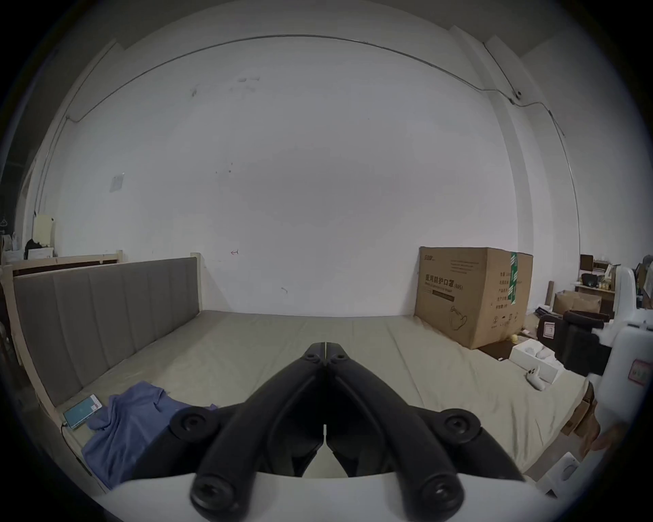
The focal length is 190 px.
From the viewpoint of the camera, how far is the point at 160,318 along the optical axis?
2.307 ft

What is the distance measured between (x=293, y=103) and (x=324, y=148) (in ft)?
1.463

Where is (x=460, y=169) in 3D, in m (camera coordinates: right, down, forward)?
(1.056, -0.732, 1.176)

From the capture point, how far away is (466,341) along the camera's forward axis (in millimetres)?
738

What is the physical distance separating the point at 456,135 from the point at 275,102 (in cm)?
145.0

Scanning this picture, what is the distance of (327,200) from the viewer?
115.2cm

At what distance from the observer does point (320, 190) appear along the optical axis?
114.2 centimetres

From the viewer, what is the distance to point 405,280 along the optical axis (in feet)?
4.124

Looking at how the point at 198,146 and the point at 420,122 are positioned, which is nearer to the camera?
the point at 198,146

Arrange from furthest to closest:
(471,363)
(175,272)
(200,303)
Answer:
(200,303) → (175,272) → (471,363)

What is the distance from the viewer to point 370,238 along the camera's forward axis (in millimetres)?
1201

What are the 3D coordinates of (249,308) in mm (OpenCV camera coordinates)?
(-486, 294, 1127)

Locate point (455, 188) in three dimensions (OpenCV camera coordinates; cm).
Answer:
(97.1, -55.4, 118.9)

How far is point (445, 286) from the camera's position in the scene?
2.874 feet

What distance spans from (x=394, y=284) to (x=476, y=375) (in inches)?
31.72

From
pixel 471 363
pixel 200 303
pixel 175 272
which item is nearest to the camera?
pixel 471 363

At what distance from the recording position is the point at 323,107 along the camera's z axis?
109.0cm

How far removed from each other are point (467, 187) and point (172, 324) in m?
2.192

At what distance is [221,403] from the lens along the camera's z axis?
0.376 metres

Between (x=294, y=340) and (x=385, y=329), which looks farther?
(x=385, y=329)

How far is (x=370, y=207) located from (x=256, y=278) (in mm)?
839

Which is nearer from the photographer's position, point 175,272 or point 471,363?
point 471,363

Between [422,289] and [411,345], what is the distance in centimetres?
39.0
